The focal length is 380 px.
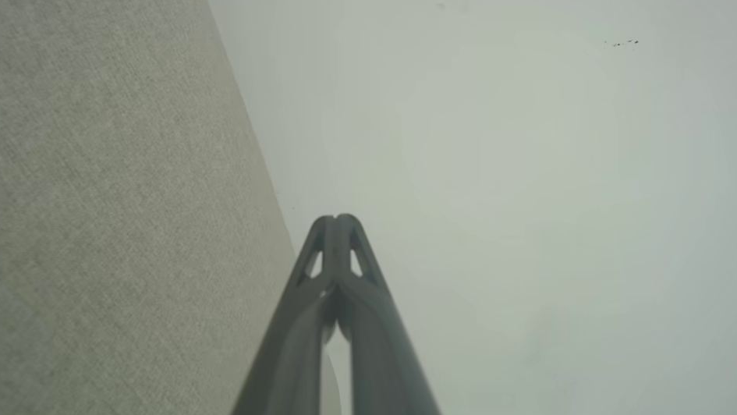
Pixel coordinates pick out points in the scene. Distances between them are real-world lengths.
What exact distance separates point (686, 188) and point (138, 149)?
2.744 ft

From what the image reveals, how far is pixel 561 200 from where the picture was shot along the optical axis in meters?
0.700

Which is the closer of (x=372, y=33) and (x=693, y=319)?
(x=372, y=33)

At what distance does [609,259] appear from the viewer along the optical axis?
77.5 centimetres

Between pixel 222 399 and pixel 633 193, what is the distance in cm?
72.9

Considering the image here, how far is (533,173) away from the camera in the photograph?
67.0cm

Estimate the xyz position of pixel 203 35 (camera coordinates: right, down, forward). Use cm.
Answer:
(-14.4, -15.0, 31.9)

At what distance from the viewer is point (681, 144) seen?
0.635 metres

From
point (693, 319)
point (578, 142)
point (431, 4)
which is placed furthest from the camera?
point (693, 319)

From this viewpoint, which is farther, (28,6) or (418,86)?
(418,86)

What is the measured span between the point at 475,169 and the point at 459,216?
10.1cm

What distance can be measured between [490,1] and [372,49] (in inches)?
6.75

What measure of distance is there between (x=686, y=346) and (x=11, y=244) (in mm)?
1235

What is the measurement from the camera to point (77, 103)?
174mm

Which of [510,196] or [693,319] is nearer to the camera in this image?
[510,196]

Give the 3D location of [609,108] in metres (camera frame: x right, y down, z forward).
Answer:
(0.375, -0.155, 0.603)

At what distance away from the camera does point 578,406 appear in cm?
107.0

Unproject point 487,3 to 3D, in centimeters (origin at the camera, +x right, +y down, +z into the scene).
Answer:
(16.1, -27.9, 51.9)

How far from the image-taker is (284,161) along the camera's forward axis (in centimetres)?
66.0

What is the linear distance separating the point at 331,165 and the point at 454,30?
28.7 centimetres

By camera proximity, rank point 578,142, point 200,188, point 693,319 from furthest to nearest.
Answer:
1. point 693,319
2. point 578,142
3. point 200,188

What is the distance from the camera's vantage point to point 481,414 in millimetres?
1111

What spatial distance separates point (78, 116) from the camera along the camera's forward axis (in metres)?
0.174
